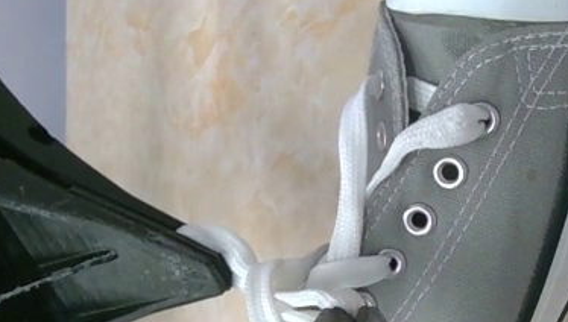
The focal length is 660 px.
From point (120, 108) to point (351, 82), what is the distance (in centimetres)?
31.3

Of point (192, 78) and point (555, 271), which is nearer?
point (555, 271)

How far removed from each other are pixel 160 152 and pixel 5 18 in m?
0.333

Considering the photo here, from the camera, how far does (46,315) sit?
233 mm

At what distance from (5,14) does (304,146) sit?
0.511 metres

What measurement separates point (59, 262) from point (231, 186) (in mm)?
172

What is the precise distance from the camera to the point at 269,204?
35.2 cm

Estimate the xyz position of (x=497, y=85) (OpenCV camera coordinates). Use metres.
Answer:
(0.056, -0.020, 0.168)

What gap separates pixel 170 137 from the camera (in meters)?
0.472

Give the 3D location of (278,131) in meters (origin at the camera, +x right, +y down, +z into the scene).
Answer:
(-0.002, -0.015, 0.345)

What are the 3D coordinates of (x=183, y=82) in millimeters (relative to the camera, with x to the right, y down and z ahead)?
(-64, -50, 451)

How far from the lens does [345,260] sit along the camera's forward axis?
0.614ft

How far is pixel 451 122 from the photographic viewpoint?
166 mm

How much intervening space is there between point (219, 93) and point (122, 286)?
0.665ft

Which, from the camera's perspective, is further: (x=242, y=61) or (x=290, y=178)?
(x=242, y=61)

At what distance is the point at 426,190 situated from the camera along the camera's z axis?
18.2 centimetres

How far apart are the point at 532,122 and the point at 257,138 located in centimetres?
21.3

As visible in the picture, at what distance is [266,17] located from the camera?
357 mm

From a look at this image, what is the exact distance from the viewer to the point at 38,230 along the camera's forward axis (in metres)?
0.222

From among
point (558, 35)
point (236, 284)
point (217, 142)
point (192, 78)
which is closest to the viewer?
point (558, 35)

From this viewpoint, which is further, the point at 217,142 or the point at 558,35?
the point at 217,142

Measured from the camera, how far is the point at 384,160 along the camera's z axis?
183 mm

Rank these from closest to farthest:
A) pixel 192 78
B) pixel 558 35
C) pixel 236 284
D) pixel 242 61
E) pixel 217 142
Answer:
1. pixel 558 35
2. pixel 236 284
3. pixel 242 61
4. pixel 217 142
5. pixel 192 78
